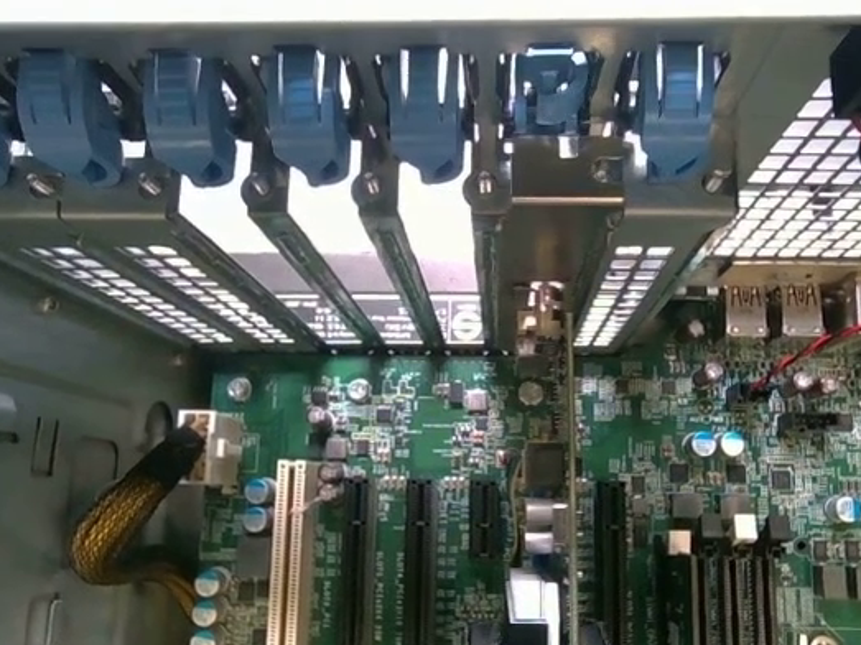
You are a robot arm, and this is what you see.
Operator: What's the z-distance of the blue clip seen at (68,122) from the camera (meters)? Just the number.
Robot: 0.105
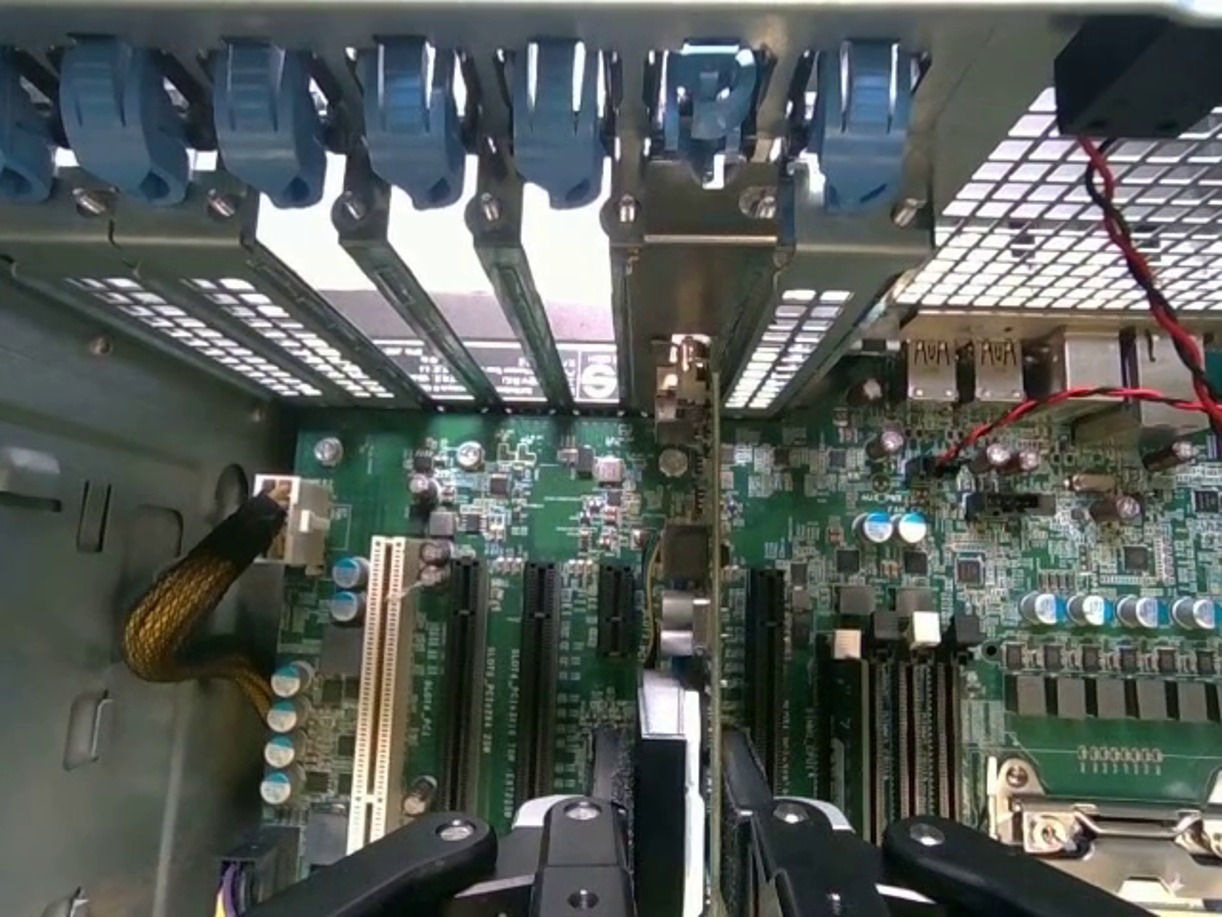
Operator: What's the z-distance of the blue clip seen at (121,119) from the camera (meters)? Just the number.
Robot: 0.100
